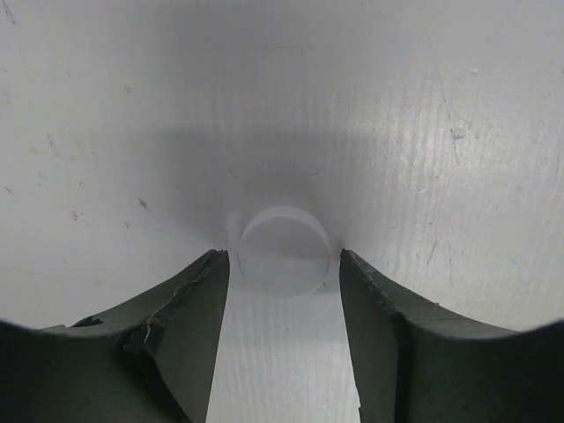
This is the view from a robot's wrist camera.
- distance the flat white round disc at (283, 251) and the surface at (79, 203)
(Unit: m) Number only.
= 0.098
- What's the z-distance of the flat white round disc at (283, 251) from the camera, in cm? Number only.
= 15.5
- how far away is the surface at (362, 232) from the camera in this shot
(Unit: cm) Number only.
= 15.1
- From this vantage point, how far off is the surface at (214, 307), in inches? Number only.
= 4.7
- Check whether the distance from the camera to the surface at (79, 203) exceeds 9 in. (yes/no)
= no
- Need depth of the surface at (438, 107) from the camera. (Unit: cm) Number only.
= 13.3
